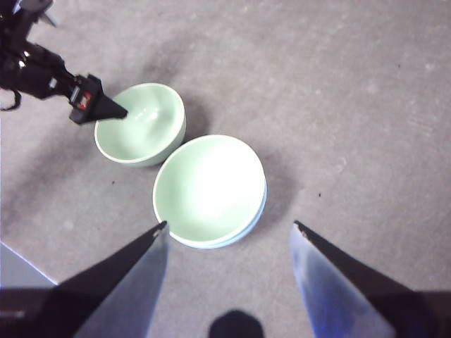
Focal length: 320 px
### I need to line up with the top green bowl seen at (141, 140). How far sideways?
14.0 cm left

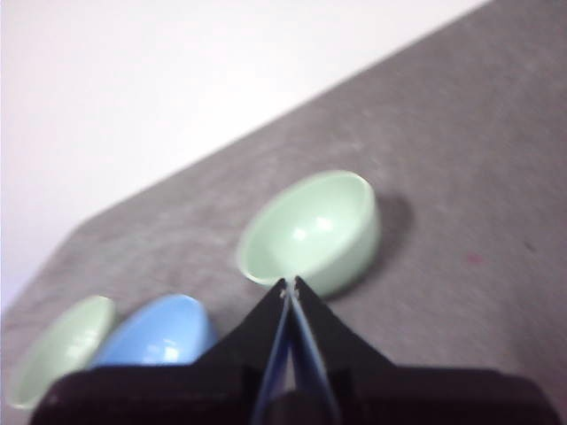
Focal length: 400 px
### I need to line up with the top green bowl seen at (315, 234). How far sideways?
2.7 cm right

